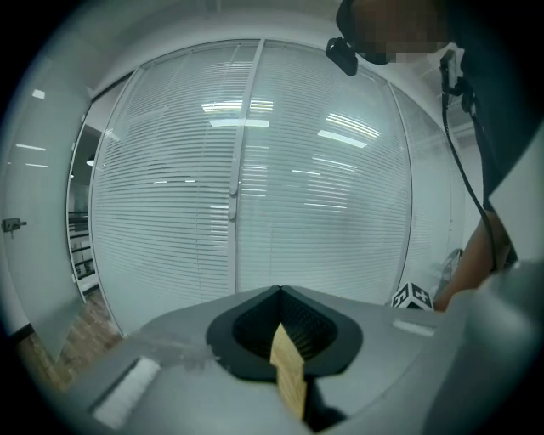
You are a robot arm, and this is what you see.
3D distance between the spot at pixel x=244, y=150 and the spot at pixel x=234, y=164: 7 cm
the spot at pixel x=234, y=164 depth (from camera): 48 cm
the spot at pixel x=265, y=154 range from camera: 49 cm
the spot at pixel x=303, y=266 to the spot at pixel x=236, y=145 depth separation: 7 cm
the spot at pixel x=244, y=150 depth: 48 cm
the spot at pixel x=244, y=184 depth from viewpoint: 50 cm
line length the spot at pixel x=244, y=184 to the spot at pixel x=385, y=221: 76 cm
